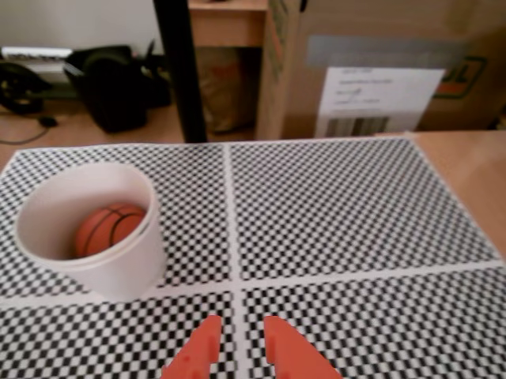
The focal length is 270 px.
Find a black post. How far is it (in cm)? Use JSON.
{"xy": [172, 13], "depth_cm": 27.7}
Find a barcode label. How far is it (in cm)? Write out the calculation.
Position in the image: (360, 125)
Edges: (326, 128), (386, 125)
Apparent size = √((386 - 326)² + (128 - 125)²) = 60 px
Physical size ≈ 12.7 cm
Distance from the camera = focal length · physical size / apparent size = 270 · 12.7 / 60 = 57.1 cm
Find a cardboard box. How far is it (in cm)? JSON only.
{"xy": [387, 39], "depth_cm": 43.4}
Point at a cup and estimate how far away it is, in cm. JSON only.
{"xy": [58, 215], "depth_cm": 21.3}
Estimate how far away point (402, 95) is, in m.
0.521
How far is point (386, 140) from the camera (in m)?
0.390
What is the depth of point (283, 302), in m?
0.250
